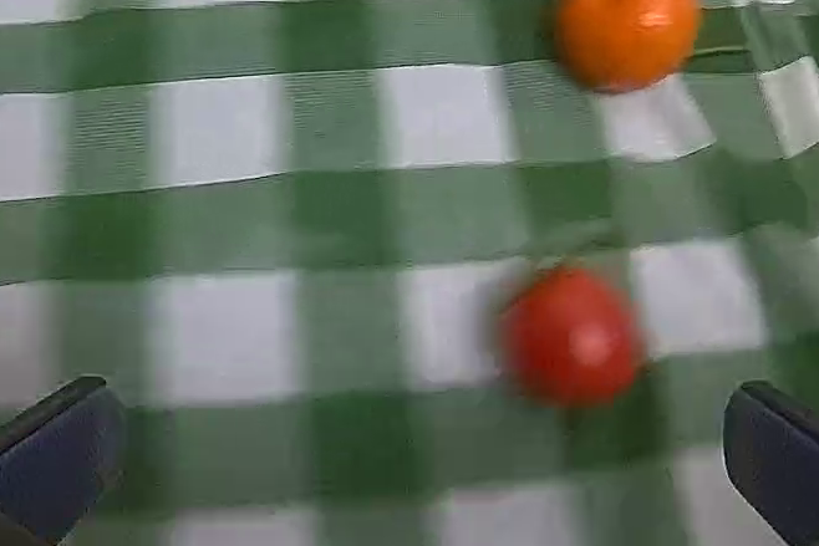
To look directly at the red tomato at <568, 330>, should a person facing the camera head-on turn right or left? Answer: Left
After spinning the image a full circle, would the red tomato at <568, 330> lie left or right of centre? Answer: Right
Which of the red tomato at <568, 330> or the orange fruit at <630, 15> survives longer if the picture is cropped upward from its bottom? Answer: The orange fruit
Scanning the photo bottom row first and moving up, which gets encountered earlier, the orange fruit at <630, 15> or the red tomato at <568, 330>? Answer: The red tomato
